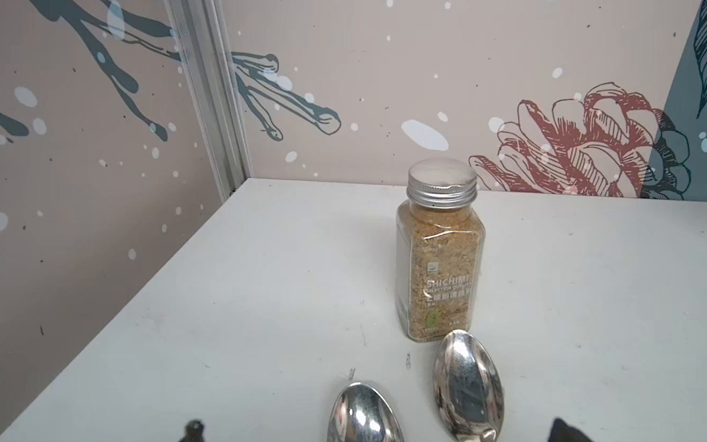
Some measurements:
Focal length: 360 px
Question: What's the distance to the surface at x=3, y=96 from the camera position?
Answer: 27.9 cm

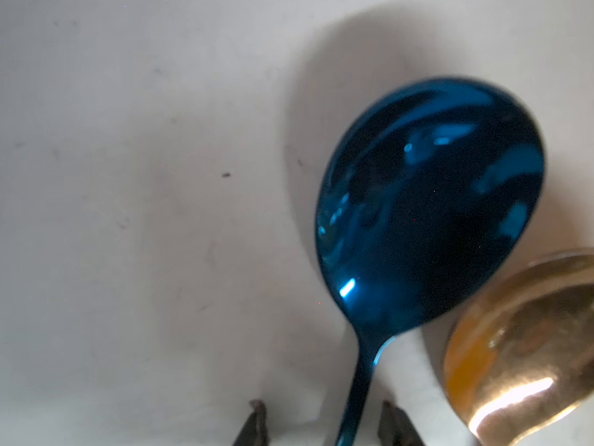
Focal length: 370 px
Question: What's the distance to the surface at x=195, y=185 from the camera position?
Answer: 8.2 cm

